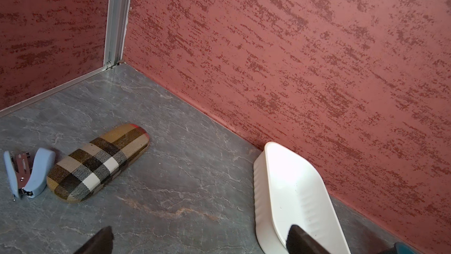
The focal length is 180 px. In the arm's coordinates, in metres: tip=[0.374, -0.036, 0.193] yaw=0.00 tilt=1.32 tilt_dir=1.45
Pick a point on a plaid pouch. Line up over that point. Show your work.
Plaid pouch: pixel (98, 162)
Spot straight below the gripper: below the picture
Error right in the picture: about -0.087 m
Error up in the picture: about 0.126 m
Picture right, in the arm's axes = (cos(yaw), sin(yaw)) = (cos(0.00), sin(0.00)) = (1.000, 0.000)
Picture up, in the arm's axes = (-sin(yaw), cos(yaw)) = (0.000, 1.000)
Move = error right * picture right + error up * picture up = -0.087 * (1.000, 0.000) + 0.126 * (0.000, 1.000) = (-0.087, 0.126) m
Goal = tip + move = (0.374, -0.036) + (-0.087, 0.126) = (0.287, 0.090) m
Distance to move = sqrt((-0.087)^2 + 0.126^2) = 0.153 m
Lined up before moving (within 0.02 m)? 0.153 >= 0.02, so no
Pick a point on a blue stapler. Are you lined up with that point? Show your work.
Blue stapler: pixel (27, 172)
Spot straight below the gripper: below the picture
Error right in the picture: about -0.158 m
Error up in the picture: about 0.100 m
Picture right, in the arm's axes = (cos(yaw), sin(yaw)) = (cos(0.00), sin(0.00)) = (1.000, 0.000)
Picture up, in the arm's axes = (-sin(yaw), cos(yaw)) = (0.000, 1.000)
Move = error right * picture right + error up * picture up = -0.158 * (1.000, 0.000) + 0.100 * (0.000, 1.000) = (-0.158, 0.100) m
Goal = tip + move = (0.374, -0.036) + (-0.158, 0.100) = (0.216, 0.064) m
Distance to move = sqrt((-0.158)^2 + 0.100^2) = 0.187 m
Lined up (within 0.02 m)? 0.187 >= 0.02, so no
